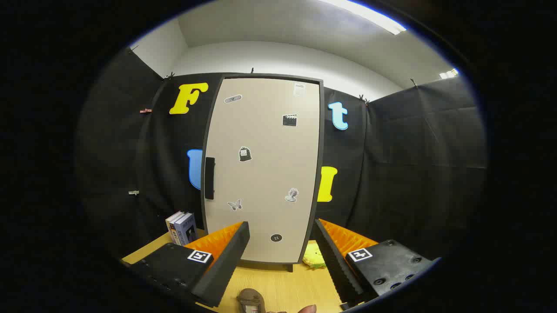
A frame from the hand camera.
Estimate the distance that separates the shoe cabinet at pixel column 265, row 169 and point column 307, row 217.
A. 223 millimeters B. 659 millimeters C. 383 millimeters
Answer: A
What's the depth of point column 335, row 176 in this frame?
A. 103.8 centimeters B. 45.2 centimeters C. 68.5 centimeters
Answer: A
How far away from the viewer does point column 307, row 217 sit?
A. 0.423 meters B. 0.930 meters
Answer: A
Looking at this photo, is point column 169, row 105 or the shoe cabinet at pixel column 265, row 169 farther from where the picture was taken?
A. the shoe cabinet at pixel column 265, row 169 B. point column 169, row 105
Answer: B
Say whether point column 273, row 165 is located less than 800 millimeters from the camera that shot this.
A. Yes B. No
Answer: A
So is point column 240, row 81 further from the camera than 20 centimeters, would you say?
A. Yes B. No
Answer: A
